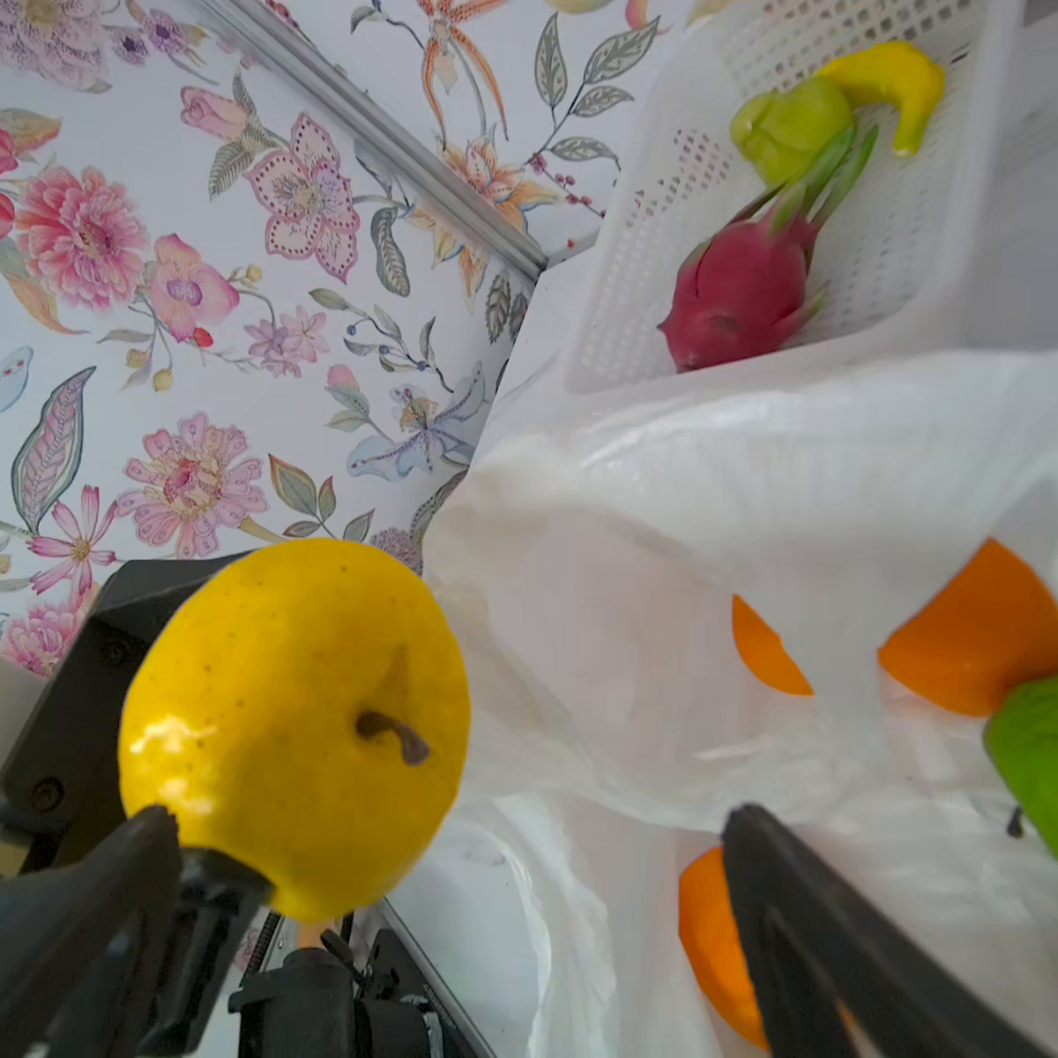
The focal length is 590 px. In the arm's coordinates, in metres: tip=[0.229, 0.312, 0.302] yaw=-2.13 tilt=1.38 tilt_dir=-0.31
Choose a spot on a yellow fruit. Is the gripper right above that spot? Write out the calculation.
Yellow fruit: pixel (309, 644)
Where the gripper would land: (1048, 1004)
Error right in the image ~ -0.013 m
Error up in the image ~ 0.033 m
Image right, in the arm's axes = (cos(yaw), sin(yaw)) = (cos(-2.13), sin(-2.13)) = (-0.531, -0.848)
Image up, in the arm's axes = (-sin(yaw), cos(yaw)) = (0.848, -0.531)
Move = error right * image right + error up * image up = -0.013 * (-0.531, -0.848) + 0.033 * (0.848, -0.531) = (0.035, -0.006) m
Target = tip + move = (0.229, 0.312) + (0.035, -0.006) = (0.264, 0.306) m
Distance to move = sqrt(0.035**2 + (-0.006)**2) = 0.036 m
Lined up (within 0.02 m)? 0.036 >= 0.02, so no
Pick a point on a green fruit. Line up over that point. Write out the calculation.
Green fruit: pixel (1039, 740)
Where the gripper would land: (1048, 1004)
Error right in the image ~ 0.051 m
Error up in the image ~ 0.058 m
Image right, in the arm's axes = (cos(yaw), sin(yaw)) = (cos(-2.13), sin(-2.13)) = (-0.531, -0.848)
Image up, in the arm's axes = (-sin(yaw), cos(yaw)) = (0.848, -0.531)
Move = error right * image right + error up * image up = 0.051 * (-0.531, -0.848) + 0.058 * (0.848, -0.531) = (0.022, -0.074) m
Target = tip + move = (0.229, 0.312) + (0.022, -0.074) = (0.251, 0.238) m
Distance to move = sqrt(0.022**2 + (-0.074)**2) = 0.077 m
Lined up to begin with (within 0.02 m)? 0.077 >= 0.02, so no
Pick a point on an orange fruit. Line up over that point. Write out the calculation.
Orange fruit: pixel (709, 935)
Where the gripper would land: (1048, 1004)
Error right in the image ~ -0.094 m
Error up in the image ~ 0.028 m
Image right, in the arm's axes = (cos(yaw), sin(yaw)) = (cos(-2.13), sin(-2.13)) = (-0.531, -0.848)
Image up, in the arm's axes = (-sin(yaw), cos(yaw)) = (0.848, -0.531)
Move = error right * image right + error up * image up = -0.094 * (-0.531, -0.848) + 0.028 * (0.848, -0.531) = (0.074, 0.065) m
Target = tip + move = (0.229, 0.312) + (0.074, 0.065) = (0.303, 0.377) m
Distance to move = sqrt(0.074**2 + 0.065**2) = 0.098 m
Lined up to begin with (within 0.02 m)? 0.098 >= 0.02, so no
